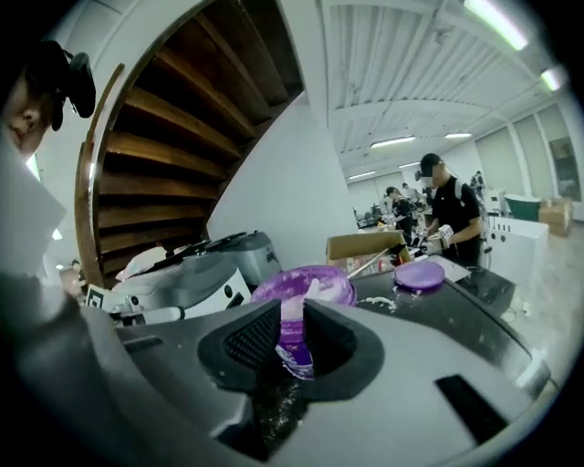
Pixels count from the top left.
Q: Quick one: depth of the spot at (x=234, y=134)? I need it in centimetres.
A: It's about 113.8cm away.
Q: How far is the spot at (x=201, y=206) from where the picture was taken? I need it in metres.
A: It's about 1.493m away.
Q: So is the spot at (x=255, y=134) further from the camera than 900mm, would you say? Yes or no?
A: Yes.
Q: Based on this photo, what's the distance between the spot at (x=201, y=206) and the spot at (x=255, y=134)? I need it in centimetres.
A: Roughly 104.7cm.
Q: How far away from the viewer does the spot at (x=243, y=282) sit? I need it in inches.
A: Roughly 25.4in from the viewpoint.
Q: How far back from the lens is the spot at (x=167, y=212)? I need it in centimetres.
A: It's 105.8cm away.
